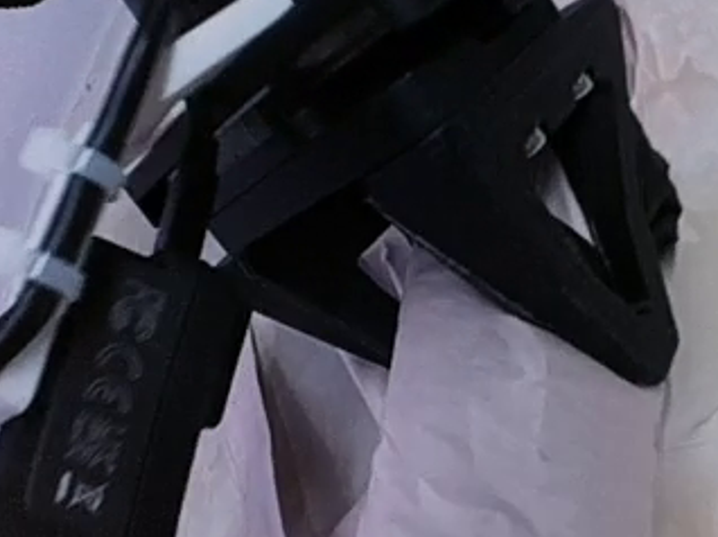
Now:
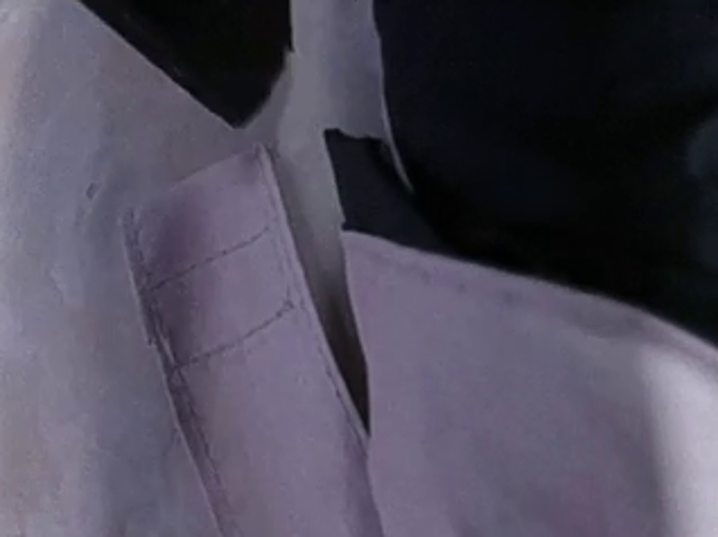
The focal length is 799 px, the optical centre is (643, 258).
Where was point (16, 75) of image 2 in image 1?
hidden
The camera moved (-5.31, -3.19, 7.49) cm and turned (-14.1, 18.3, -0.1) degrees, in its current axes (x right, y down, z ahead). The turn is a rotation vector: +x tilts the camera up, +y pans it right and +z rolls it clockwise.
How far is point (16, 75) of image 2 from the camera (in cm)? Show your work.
In image 1: hidden, so can't triangulate
Estimated depth ≈ 14.0 cm
